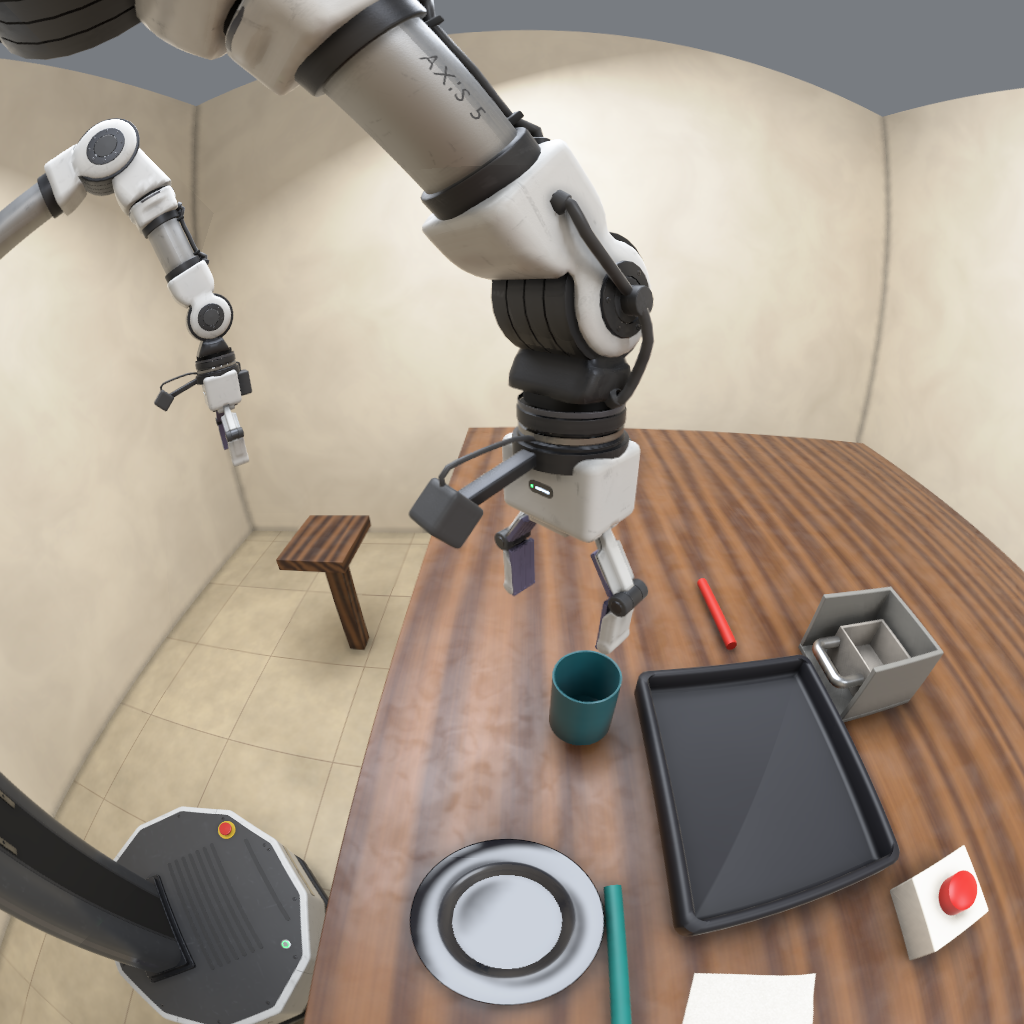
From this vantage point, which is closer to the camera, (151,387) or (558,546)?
(558,546)

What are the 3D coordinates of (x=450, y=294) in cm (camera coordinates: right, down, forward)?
(-25.3, -89.5, 165.5)

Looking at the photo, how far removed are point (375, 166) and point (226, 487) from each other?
1.72 meters

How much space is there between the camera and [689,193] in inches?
54.62

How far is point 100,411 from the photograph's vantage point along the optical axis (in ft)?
3.65

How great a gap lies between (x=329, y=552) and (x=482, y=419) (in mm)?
963

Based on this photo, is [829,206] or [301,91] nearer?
[301,91]

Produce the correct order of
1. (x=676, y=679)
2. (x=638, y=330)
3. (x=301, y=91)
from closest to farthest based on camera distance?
1. (x=638, y=330)
2. (x=676, y=679)
3. (x=301, y=91)

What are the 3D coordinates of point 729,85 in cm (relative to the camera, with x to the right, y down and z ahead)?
(93.4, -183.1, 108.8)

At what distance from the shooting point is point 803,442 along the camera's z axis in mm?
1243

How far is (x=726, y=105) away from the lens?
3.760ft

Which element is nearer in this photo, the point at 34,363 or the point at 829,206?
the point at 34,363

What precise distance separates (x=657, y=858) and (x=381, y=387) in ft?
6.31

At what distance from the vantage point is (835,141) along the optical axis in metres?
1.13

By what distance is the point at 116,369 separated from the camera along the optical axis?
1.16 m

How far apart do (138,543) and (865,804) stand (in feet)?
7.17

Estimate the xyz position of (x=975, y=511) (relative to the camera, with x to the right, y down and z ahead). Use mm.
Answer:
(1862, -2, 1069)

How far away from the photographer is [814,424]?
6.086 ft

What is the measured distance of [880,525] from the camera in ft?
2.56

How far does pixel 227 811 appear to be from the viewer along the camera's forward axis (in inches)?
27.57

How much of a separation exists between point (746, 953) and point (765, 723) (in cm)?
26.5

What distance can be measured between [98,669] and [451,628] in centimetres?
158.9

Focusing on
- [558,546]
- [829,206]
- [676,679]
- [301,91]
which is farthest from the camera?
[829,206]
